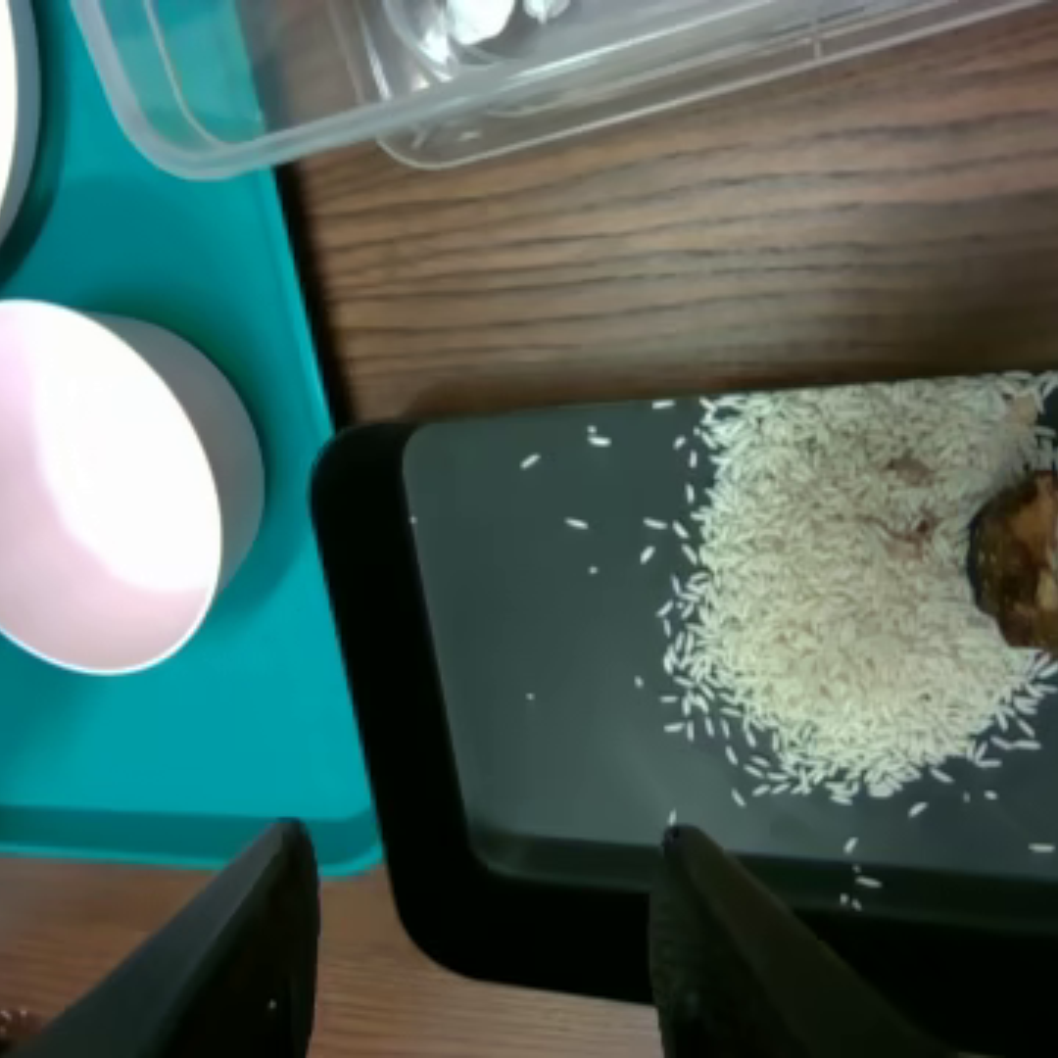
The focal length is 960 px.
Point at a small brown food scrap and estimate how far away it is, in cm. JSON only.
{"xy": [1038, 559], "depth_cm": 22.5}
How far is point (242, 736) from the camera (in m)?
0.363
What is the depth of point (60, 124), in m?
0.307
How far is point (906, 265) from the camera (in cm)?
23.9
